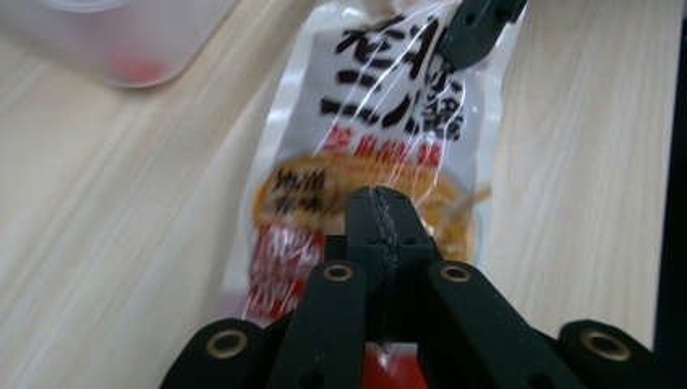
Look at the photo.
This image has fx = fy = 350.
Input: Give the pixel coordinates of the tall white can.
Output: I can't answer that: there isn't a tall white can in the photo.
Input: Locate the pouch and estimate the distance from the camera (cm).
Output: (389, 106), 12.1 centimetres
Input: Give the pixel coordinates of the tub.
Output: (122, 39)
